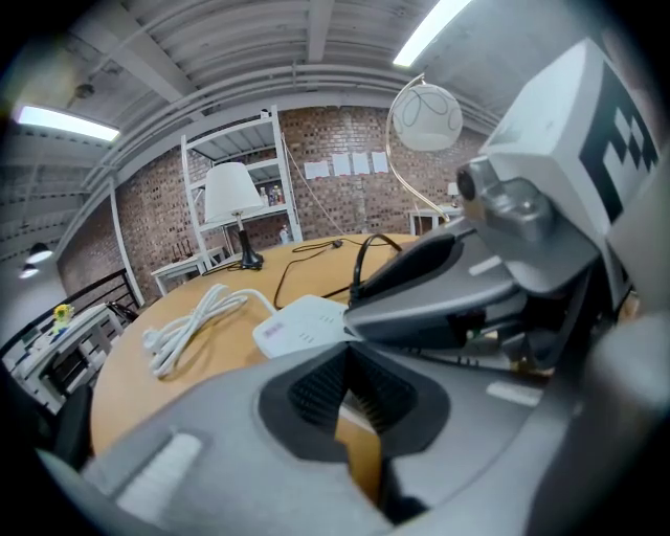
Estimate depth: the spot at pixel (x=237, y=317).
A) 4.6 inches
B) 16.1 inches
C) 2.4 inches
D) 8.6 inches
D)
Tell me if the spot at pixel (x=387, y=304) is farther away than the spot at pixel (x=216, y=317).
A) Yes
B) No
B)
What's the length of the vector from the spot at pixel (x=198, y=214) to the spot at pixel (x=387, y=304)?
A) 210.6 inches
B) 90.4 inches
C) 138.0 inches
B)
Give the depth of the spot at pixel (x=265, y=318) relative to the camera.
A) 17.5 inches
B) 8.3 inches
B)
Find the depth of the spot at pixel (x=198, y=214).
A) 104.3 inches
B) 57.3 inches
B)
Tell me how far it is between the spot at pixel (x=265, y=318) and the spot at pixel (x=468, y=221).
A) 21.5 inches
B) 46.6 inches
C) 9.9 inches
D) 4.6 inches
C)
